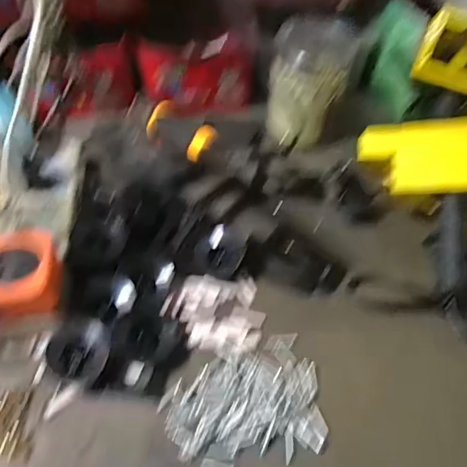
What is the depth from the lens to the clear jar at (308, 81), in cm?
48.7
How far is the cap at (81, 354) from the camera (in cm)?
33.8
